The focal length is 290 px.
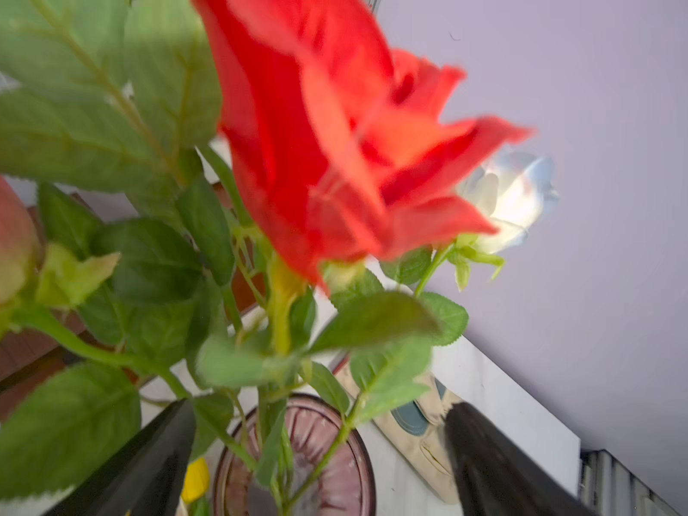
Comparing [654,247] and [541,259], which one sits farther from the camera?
[541,259]

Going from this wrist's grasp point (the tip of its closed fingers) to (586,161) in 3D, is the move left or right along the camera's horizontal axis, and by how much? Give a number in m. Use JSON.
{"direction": "right", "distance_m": 0.316}

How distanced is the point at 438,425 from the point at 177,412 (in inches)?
17.76

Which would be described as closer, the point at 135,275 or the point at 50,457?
the point at 50,457

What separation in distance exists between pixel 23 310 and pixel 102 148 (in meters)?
0.048

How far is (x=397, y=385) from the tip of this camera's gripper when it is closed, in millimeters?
74

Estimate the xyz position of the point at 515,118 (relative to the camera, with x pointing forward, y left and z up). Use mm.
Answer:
(418, -237, 182)

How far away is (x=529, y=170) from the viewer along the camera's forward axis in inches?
5.85

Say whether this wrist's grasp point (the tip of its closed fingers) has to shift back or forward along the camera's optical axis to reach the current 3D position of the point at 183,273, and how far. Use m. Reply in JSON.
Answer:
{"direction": "forward", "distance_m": 0.024}

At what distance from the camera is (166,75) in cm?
7.9

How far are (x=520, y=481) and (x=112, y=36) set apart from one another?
5.70 inches

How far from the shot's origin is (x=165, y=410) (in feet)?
0.274

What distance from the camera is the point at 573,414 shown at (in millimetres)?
548

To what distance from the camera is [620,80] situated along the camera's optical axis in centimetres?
34.6

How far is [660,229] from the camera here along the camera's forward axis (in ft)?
1.248

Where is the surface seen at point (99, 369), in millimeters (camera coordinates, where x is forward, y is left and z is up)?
(93, 83, -35)

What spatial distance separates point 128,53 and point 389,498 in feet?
1.532

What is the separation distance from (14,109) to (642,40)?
19.91 inches

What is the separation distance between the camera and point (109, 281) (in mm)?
97

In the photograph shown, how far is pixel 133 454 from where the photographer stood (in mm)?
66

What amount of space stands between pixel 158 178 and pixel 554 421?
69.5cm

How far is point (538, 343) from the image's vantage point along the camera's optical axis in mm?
534

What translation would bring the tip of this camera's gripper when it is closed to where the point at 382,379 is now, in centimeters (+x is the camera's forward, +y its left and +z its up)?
(6.3, -2.7, -1.2)

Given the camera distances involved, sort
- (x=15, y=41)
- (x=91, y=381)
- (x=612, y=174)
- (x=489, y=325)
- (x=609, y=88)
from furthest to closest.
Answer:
1. (x=489, y=325)
2. (x=612, y=174)
3. (x=609, y=88)
4. (x=91, y=381)
5. (x=15, y=41)

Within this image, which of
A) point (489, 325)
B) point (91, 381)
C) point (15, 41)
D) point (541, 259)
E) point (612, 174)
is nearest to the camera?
point (15, 41)

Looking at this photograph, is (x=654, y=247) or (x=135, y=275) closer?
(x=135, y=275)

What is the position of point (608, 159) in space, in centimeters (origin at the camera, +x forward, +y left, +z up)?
(38.0, -32.5, 11.4)
